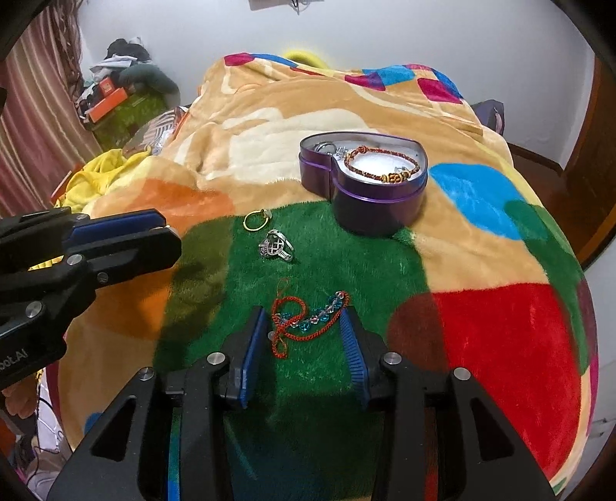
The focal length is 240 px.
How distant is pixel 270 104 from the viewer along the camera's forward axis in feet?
0.925

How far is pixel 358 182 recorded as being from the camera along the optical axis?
0.400 ft

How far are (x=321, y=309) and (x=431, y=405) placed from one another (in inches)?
2.79

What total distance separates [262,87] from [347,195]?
0.310m

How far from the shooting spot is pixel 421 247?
0.422 feet

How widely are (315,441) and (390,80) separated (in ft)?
2.470

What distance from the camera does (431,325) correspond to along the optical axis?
0.336 ft

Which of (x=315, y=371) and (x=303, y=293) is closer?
(x=315, y=371)

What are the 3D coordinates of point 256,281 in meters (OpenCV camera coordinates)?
(-0.025, 0.015, 0.135)

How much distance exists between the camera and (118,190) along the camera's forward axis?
0.170 metres

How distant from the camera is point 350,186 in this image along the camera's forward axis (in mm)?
127

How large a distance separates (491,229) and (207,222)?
211 millimetres

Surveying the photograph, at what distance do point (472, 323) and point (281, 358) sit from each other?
99mm

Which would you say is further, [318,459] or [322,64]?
[322,64]

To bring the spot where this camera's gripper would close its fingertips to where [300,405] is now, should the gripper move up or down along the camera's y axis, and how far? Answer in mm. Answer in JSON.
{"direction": "down", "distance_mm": 28}

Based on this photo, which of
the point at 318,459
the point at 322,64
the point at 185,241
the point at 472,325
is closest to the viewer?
the point at 318,459

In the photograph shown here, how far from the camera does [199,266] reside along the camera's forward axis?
139mm

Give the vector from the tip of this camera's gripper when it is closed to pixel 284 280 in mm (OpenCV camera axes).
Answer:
(-10, -22, 3)

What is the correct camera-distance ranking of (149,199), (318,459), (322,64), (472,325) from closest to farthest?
1. (318,459)
2. (472,325)
3. (149,199)
4. (322,64)

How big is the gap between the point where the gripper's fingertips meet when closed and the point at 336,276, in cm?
3.1

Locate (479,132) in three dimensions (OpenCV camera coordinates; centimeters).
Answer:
(34.1, -23.2, 31.0)

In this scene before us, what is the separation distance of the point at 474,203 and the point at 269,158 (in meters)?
0.193

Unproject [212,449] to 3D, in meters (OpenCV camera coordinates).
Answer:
(-0.021, 0.046, 0.039)

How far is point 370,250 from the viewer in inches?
5.39

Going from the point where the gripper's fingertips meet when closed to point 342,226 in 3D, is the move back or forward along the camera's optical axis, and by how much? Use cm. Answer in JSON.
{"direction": "forward", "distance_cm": 2.1}

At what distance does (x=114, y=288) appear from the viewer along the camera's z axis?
11.4cm

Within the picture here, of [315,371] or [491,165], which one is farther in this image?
[491,165]
